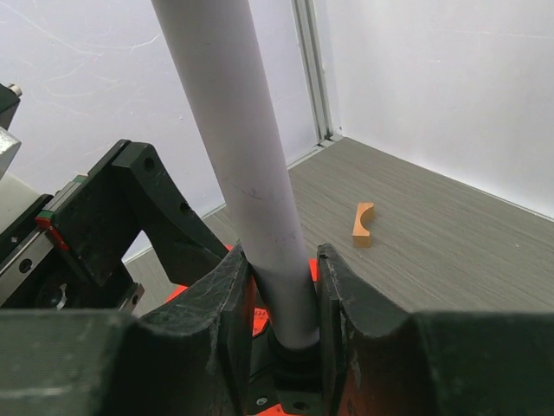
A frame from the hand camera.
(1) Is pixel (389, 29) in front of pixel (23, 189), as seen from the camera? (yes/no)
Solution: No.
(2) distance from pixel (398, 110) to pixel (389, 29)?
Solution: Approximately 14.0 centimetres.
(3) camera to pixel (13, 191) distance pls
Solution: Approximately 15.8 centimetres.
